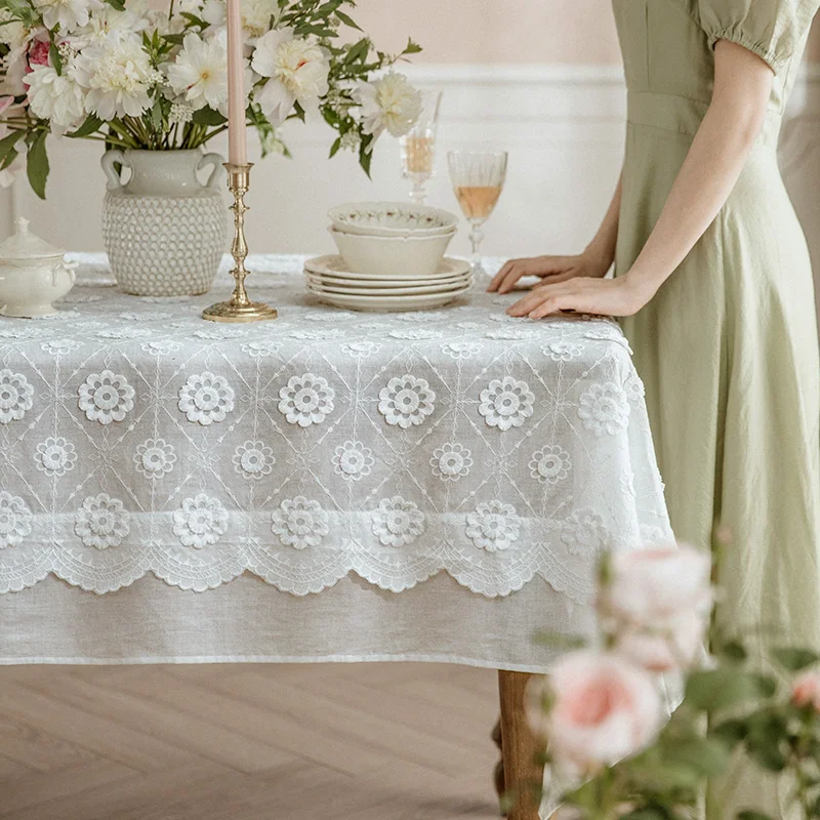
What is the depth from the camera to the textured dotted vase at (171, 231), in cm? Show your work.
Edge pixels: (163, 151), (163, 296)
Real span parallel to the image plane ≈ 18.9 cm
Span in the image = 296 - 151 = 145 px
Focal length ≈ 2650 px
Depth = focal length × real span / span in the image = 2650 × 18.9 / 145 = 345.4 cm
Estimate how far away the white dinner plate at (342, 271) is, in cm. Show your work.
Edge pixels: (304, 266), (472, 271)
Real span parallel to the image plane ≈ 21.8 cm
Span in the image = √((472 - 304)² + (271 - 266)²) = 168 px
Depth = focal length × real span / span in the image = 2650 × 21.8 / 168 = 343.9 cm
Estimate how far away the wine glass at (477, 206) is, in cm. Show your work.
Edge pixels: (477, 150), (477, 275)
Real span parallel to the image plane ≈ 17.2 cm
Span in the image = 275 - 150 = 125 px
Depth = focal length × real span / span in the image = 2650 × 17.2 / 125 = 364.6 cm
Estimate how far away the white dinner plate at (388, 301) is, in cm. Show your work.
Edge pixels: (309, 293), (466, 296)
Real span parallel to the image plane ≈ 19.9 cm
Span in the image = √((466 - 309)² + (296 - 293)²) = 157 px
Depth = focal length × real span / span in the image = 2650 × 19.9 / 157 = 335.9 cm
